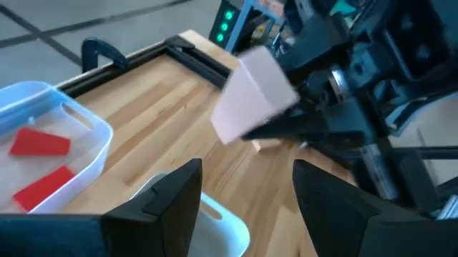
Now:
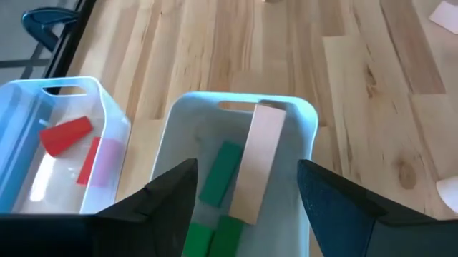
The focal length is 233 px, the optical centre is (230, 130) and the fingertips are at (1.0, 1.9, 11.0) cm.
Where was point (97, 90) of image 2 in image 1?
[106, 134]
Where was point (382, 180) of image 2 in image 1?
out of view
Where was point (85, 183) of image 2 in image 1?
[21, 203]
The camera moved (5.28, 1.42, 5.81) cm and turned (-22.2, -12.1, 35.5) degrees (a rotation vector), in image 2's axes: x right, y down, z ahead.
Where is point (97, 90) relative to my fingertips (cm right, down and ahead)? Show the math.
Match in image 1: (106, 134)
Lens distortion: small
Without the rotation = (106, 134) rotated by (22.2, 12.1, -35.5) degrees = (157, 103)
Parallax in x = 157 - 97 = 60 px
Pixels from centre = 157 - 230 = -73 px
Depth = (focal length × move right - pixels from centre × move ahead) / parallax = (233 × 5.28 - (-73) × 5.81) / 60 = (1230.24 - (-424.13)) / 60 = 1654.37 / 60 = 27.6 cm
Right of the camera ≈ -16.0 cm
Down from the camera ≈ -4.8 cm
From the fingertips = (right, down, depth) - fingertips = (-16.0, -4.8, 27.6) - (1.0, 1.9, 11.0) = (-17.0, -6.7, 16.6) cm
Would closing now pinch that exact spot? no
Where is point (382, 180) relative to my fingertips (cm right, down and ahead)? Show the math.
Match in image 1: out of view, so can't triangulate
Estimated depth ≈ 25.0 cm
Right of the camera ≈ 16.5 cm
Down from the camera ≈ 5.4 cm
From the fingertips = (right, down, depth) - fingertips = (16.5, 5.4, 25.0) - (1.0, 1.9, 11.0) = (15.5, 3.5, 14.0) cm
Would closing now pinch that exact spot? no
